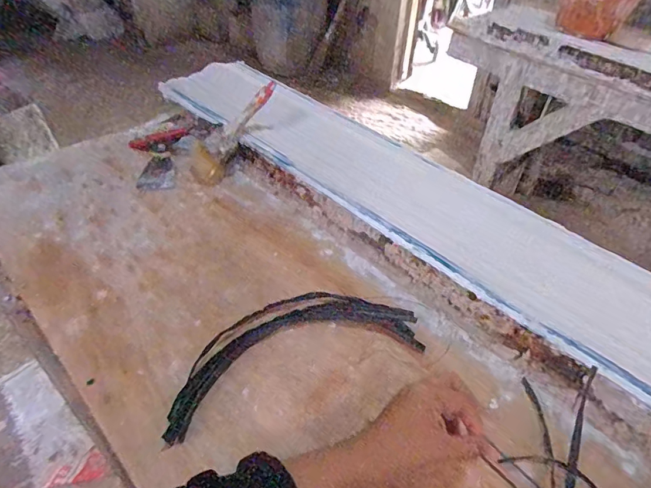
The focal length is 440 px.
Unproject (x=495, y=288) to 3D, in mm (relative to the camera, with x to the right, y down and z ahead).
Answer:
(198, 52, 513)

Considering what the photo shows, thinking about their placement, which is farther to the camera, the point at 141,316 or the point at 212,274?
the point at 212,274

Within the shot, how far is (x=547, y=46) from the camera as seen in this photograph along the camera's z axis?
124.7cm

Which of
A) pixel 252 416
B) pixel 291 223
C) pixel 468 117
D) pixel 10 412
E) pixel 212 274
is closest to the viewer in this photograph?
pixel 252 416

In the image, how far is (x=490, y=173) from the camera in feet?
5.097

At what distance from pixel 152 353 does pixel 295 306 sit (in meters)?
0.174

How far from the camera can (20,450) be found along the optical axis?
3.825 ft

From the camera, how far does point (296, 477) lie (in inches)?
15.37

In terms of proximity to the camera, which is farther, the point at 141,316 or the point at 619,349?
the point at 141,316

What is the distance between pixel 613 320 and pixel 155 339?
52.3 centimetres

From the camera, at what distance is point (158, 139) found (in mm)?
811

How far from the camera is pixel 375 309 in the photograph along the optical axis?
557mm

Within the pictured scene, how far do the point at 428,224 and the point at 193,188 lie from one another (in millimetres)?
389

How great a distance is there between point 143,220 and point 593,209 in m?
2.219

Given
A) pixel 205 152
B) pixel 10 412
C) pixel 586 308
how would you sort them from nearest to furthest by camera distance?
1. pixel 586 308
2. pixel 205 152
3. pixel 10 412

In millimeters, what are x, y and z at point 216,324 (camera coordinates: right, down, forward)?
(-135, 99, 542)

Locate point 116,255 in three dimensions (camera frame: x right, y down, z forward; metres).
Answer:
(-0.291, 0.016, 0.613)

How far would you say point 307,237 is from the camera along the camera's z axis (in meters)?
0.662

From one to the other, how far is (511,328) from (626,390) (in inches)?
4.89

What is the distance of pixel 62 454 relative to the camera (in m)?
1.171

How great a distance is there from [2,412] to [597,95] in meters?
1.869

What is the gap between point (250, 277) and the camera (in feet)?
1.970

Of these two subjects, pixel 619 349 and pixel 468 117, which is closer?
pixel 619 349
